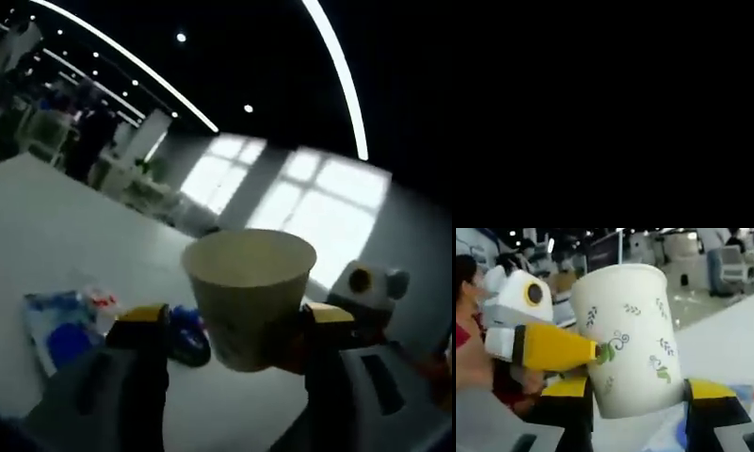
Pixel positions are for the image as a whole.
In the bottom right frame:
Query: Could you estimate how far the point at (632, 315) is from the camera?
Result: 0.101 metres.
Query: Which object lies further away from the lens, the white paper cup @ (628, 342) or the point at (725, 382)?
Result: The point at (725, 382).
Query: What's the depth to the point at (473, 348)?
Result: 0.184 metres.
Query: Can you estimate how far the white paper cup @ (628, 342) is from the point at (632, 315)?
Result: 0.014 metres.
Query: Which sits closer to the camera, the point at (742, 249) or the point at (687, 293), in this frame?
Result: The point at (742, 249).
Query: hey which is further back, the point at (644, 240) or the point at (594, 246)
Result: The point at (644, 240).
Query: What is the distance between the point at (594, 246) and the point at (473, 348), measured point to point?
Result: 0.773 metres.
